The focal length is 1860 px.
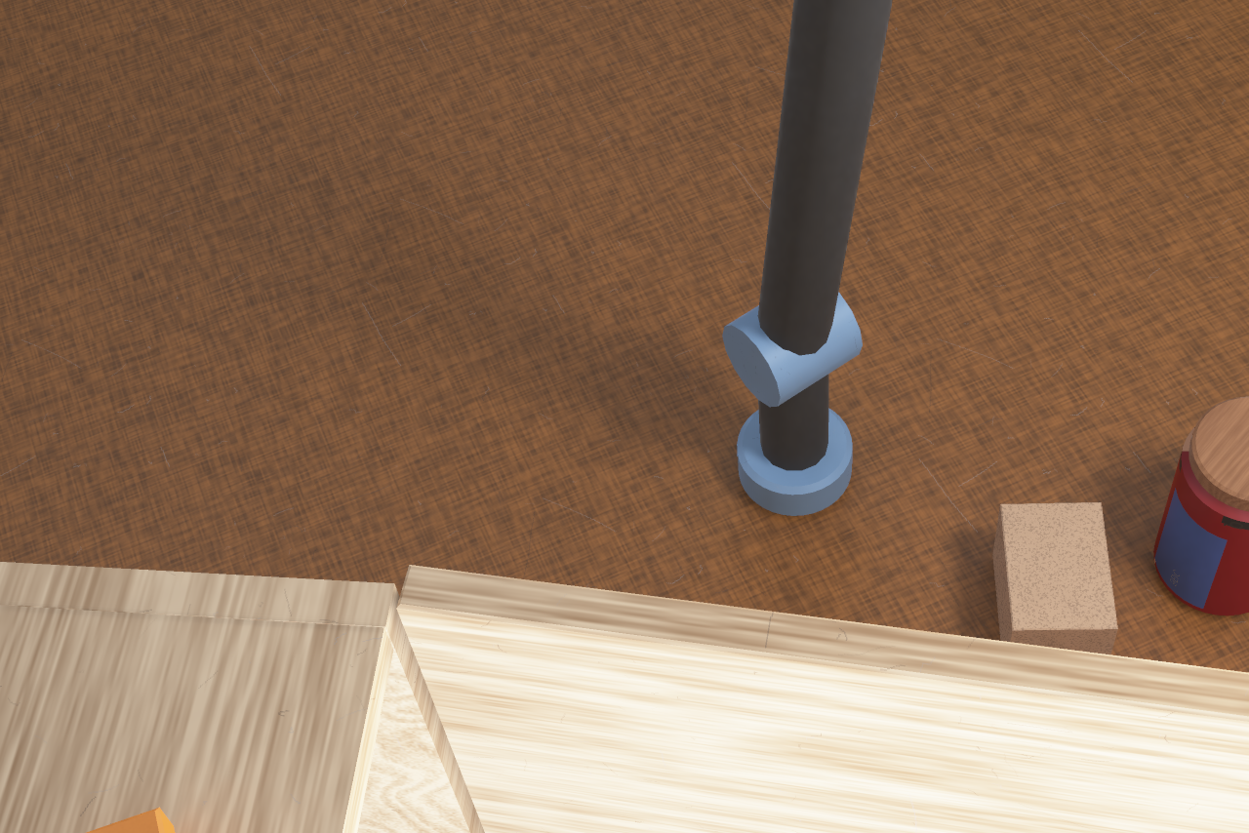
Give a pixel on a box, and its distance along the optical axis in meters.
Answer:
(1054,576), 1.146 meters

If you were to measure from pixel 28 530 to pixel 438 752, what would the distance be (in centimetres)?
81.5

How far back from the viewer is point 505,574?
125.7cm

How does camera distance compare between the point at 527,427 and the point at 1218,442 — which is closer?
the point at 1218,442

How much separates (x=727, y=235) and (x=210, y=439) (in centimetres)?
41.2

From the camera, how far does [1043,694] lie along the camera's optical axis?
0.484 m

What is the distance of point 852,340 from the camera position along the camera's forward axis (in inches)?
45.09

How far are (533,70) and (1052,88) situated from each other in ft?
1.366

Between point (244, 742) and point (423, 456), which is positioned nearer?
point (244, 742)

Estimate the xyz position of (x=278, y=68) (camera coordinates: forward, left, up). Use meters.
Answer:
(1.550, 0.288, 0.290)

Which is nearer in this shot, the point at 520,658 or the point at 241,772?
the point at 241,772

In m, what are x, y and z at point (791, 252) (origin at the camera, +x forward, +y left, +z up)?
(1.033, -0.093, 0.091)

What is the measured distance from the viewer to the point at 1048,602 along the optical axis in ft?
3.727

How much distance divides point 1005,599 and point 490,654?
69.2 cm

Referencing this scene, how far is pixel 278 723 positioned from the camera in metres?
0.498

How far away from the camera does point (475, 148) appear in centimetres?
148.0

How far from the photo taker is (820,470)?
1240 millimetres

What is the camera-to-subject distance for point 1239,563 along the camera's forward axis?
1.132m
